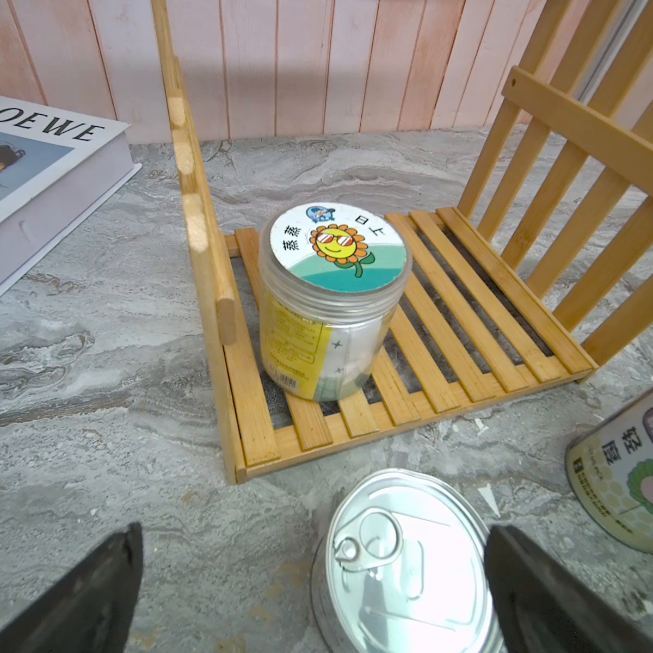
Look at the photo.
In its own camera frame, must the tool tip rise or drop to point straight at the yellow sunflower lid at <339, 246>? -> up
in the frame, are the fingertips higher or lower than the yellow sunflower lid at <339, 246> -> lower
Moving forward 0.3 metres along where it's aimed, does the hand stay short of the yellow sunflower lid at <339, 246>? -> no
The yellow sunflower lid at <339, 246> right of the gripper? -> yes
